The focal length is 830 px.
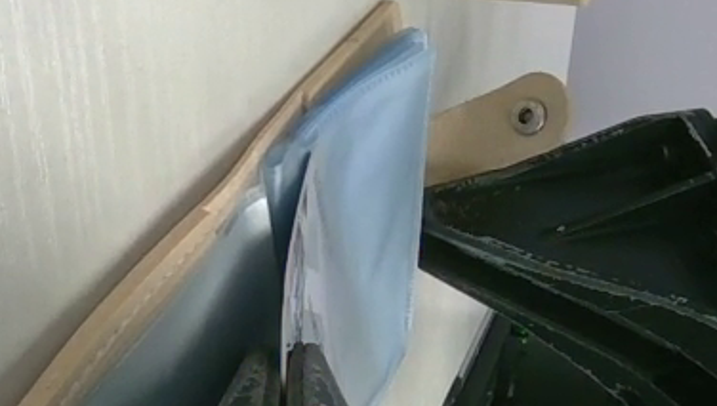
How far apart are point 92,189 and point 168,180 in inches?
0.72

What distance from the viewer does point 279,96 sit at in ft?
0.507

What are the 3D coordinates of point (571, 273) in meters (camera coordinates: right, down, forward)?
(0.054, 0.018, 0.216)

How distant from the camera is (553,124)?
0.232 m

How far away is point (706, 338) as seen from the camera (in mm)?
206

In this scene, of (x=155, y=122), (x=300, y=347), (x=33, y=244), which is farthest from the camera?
(x=300, y=347)

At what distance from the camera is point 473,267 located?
23.2cm

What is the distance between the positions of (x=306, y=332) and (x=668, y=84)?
0.599 meters

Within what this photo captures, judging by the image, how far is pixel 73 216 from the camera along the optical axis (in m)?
0.101

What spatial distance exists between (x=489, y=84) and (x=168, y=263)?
252 mm

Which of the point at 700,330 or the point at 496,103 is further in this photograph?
the point at 496,103

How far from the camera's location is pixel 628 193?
0.772ft

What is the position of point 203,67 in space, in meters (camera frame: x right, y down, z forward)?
(-0.024, -0.021, 0.126)

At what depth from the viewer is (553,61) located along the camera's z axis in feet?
1.762

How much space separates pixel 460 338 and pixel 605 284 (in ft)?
0.560

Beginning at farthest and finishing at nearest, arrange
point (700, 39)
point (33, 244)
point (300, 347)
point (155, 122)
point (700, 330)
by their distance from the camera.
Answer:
point (700, 39) > point (700, 330) > point (300, 347) > point (155, 122) > point (33, 244)

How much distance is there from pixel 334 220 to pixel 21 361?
0.089 metres

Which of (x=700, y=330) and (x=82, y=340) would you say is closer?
(x=82, y=340)

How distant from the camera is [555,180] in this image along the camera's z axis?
9.36 inches

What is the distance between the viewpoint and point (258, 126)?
0.148 m

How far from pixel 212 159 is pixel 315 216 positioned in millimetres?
36

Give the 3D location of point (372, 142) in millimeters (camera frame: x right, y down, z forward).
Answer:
(3, -13, 184)

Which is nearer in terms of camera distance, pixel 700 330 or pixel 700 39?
pixel 700 330
